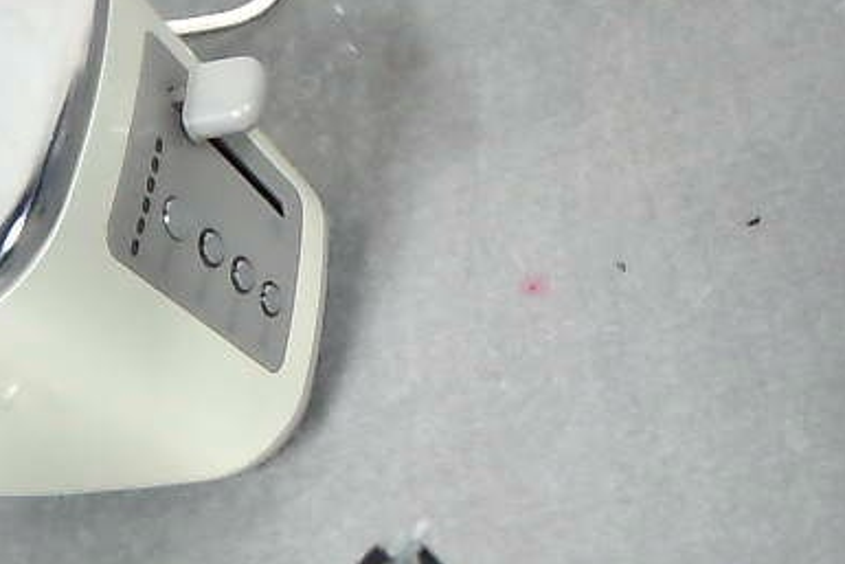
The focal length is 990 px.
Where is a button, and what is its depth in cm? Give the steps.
Location: (227, 95)
Opposite edges: (184, 104), (266, 90)
Span in the image = sqrt((266 - 184)**2 + (104 - 90)**2) = 83 px
Actual span ~ 2.8 cm
Depth = focal length * actual span / span in the image = 990 * 2.8 / 83 = 33.4 cm
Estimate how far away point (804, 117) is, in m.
0.395
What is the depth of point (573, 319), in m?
0.400
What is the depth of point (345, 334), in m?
0.439
